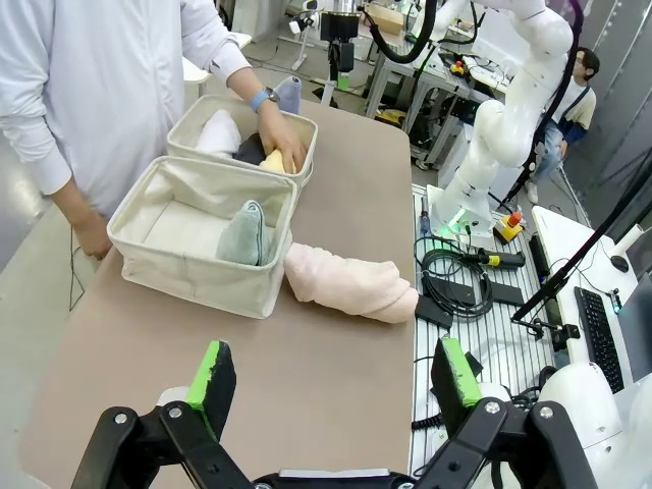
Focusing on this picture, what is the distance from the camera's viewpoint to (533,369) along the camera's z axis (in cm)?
84.2

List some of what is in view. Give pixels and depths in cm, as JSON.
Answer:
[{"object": "grey-teal cone-folded towel", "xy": [245, 233], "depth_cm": 49.8}, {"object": "pale pink rolled towel", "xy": [351, 285], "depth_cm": 60.0}]

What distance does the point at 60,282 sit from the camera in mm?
1437

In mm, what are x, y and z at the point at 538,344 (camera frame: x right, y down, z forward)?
(607, 274, 897)

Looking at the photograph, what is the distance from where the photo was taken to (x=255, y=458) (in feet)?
1.519

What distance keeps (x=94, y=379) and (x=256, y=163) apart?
531 millimetres

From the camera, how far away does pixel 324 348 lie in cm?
60.6

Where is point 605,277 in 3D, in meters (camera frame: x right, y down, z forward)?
(1.031, 0.108, 1.067)

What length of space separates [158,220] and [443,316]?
69.7 cm

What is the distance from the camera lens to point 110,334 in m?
0.521

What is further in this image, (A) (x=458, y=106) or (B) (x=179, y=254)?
(A) (x=458, y=106)

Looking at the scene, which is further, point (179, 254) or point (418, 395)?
point (418, 395)

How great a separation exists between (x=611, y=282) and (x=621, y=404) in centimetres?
54.1

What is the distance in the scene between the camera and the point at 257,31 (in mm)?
3737

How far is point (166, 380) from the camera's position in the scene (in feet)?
1.651

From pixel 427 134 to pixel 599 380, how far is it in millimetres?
2635

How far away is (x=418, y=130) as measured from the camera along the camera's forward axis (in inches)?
108.32

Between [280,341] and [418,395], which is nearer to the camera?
[280,341]
